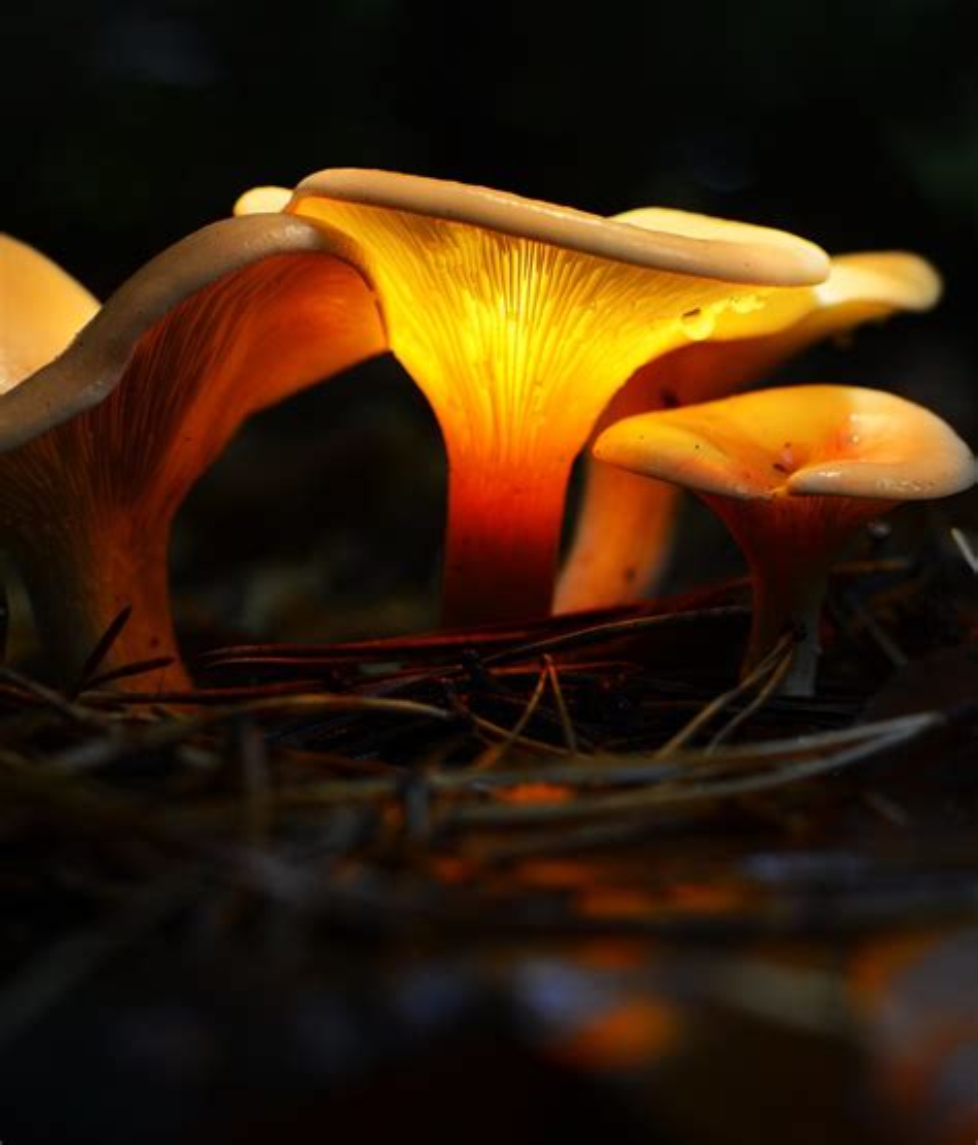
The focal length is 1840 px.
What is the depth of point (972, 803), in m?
0.147
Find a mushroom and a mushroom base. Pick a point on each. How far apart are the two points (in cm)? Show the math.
Mushroom: pixel (527, 339), depth: about 18.3 cm
Mushroom base: pixel (791, 568), depth: about 17.8 cm
Gap in the image plane: about 3.4 cm
Depth gap = 18.3 - 17.8 = 0.5 cm
Total distance = sqrt(gap in the image plane^2 + depth gap^2) = sqrt(3.4^2 + 0.5^2) = 3.4 cm
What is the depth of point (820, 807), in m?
0.146
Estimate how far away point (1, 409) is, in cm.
16.1
